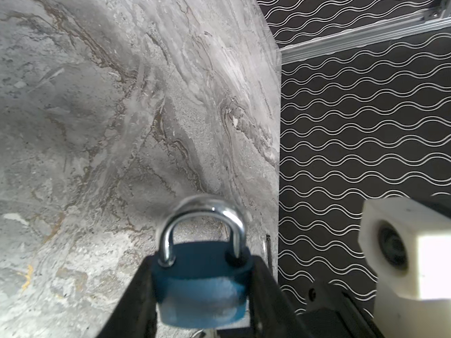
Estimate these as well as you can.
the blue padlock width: 35 millimeters
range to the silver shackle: 75 millimeters
